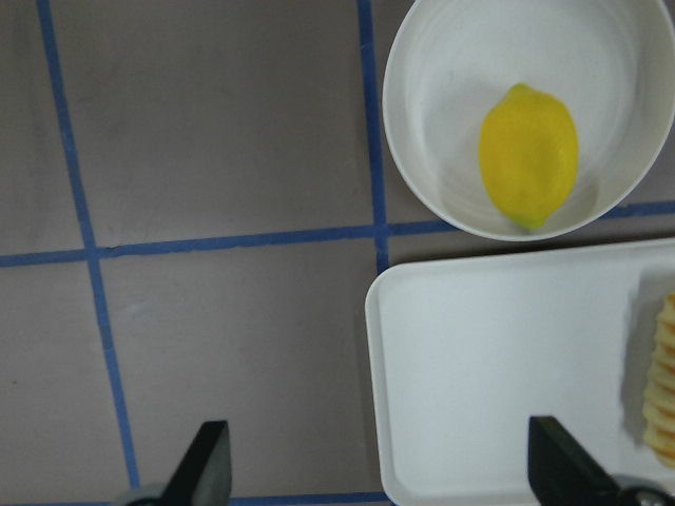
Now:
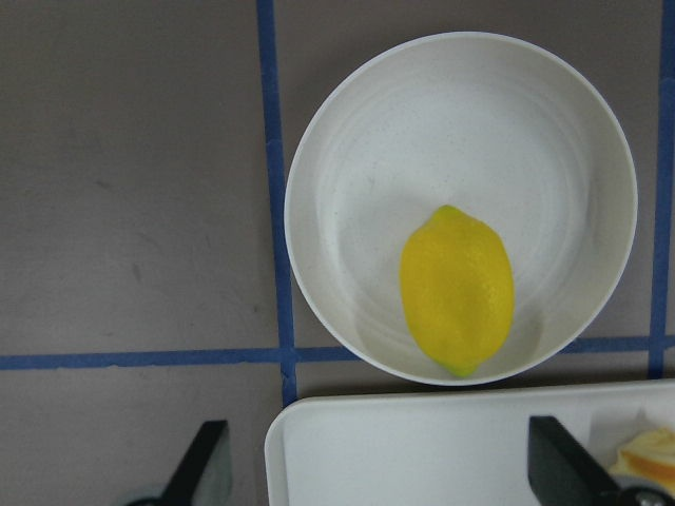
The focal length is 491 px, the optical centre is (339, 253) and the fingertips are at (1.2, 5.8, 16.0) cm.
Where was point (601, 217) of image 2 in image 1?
[648, 93]
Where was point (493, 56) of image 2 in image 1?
out of view
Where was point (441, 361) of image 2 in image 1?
[516, 214]
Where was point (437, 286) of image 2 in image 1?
[516, 145]
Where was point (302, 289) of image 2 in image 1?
[397, 164]
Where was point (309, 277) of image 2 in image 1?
[402, 156]
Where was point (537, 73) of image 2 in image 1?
out of view
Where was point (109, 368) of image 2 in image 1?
[234, 249]
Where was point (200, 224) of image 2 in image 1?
[307, 120]
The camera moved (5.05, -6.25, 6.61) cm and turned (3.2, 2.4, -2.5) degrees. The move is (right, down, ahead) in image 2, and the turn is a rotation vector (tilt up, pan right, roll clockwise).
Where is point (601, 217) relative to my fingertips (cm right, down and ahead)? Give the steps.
Match in image 1: (648, 93)
Lens distortion: small
With the camera's turn undone = (648, 93) rotated by (-3.2, -2.4, 2.5) degrees = (621, 139)
Parallax in y = 139 - 217 = -78 px
Pixels from centre = 139 - 253 = -114 px
Depth = (focal length · move down - pixels from centre · move ahead) / parallax = (491 · (-6.25) - (-114) · 6.61) / (-78) = (-3068.75 - (-753.54)) / (-78) = -2315.21 / (-78) = 29.7 cm
Right of the camera = (x - centre x) · depth / focal length = (601 - 339) · 29.7 / 491 = 15.8 cm
Down from the camera = (y - centre y) · depth / focal length = (217 - 253) · 29.7 / 491 = -2.2 cm
From the fingertips = (right, down, depth) - fingertips = (15.8, -2.2, 29.7) - (1.2, 5.8, 16.0) = (14.6, -8.0, 13.7) cm
Would closing now pinch that exact spot? no
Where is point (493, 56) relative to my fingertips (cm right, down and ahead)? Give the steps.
Match in image 1: out of view, so can't triangulate
Estimated depth ≈ 27.2 cm
Right of the camera = (x - centre x) · depth / focal length = (493 - 339) · 27.2 / 491 = 8.5 cm
Down from the camera = (y - centre y) · depth / focal length = (56 - 253) · 27.2 / 491 = -10.9 cm
From the fingertips = (right, down, depth) - fingertips = (8.5, -10.9, 27.2) - (1.2, 5.8, 16.0) = (7.3, -16.7, 11.2) cm
Would closing now pinch that exact spot? no
